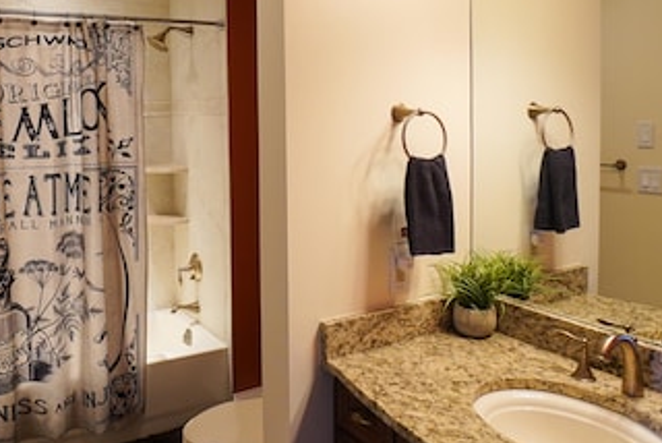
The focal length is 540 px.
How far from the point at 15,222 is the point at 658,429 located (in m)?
2.27

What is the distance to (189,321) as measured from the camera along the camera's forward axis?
123 inches

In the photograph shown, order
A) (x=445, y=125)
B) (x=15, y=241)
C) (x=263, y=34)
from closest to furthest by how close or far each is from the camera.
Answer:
(x=263, y=34), (x=445, y=125), (x=15, y=241)

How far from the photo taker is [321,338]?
1.61 m

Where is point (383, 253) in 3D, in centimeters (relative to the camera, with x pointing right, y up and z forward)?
(14, -8, 170)

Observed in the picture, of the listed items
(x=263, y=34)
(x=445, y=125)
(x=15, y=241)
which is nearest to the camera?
(x=263, y=34)

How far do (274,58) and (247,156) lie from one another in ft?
3.93

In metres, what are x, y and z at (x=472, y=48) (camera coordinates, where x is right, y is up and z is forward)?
(0.44, 0.56, 1.76)

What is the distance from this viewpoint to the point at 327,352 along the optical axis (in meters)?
1.61

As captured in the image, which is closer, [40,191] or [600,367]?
[600,367]

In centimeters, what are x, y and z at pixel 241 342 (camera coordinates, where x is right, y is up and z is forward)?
(-48, -59, 279)

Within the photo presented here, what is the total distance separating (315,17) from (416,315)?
0.94 m

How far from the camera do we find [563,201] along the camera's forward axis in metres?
1.79

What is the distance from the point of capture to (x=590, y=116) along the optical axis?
171 centimetres

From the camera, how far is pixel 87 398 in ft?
8.33

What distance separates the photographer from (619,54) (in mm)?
1590

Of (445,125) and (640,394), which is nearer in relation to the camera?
(640,394)

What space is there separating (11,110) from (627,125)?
2.25 metres

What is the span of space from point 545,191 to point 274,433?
110 cm

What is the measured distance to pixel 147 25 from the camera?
9.11 feet

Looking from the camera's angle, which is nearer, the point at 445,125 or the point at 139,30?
the point at 445,125

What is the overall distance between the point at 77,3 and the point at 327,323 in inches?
89.0

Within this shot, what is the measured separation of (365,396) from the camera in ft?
4.67
